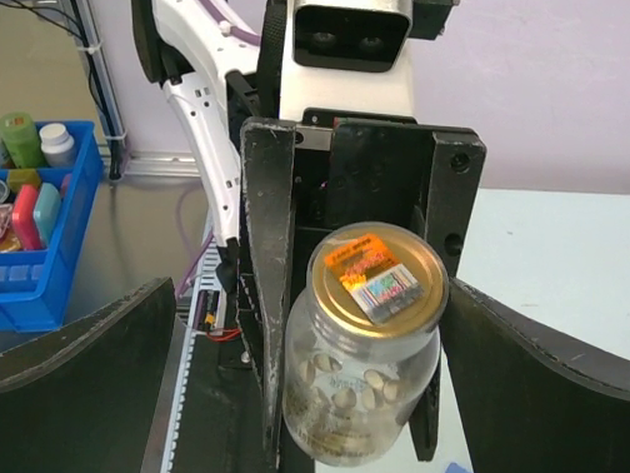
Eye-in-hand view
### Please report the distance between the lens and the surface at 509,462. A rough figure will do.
Around 10 cm

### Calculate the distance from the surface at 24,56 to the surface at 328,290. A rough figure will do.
Around 121 cm

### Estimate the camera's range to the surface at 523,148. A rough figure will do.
Around 87 cm

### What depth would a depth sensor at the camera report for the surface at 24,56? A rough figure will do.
Around 107 cm

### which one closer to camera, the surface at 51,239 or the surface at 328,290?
The surface at 328,290

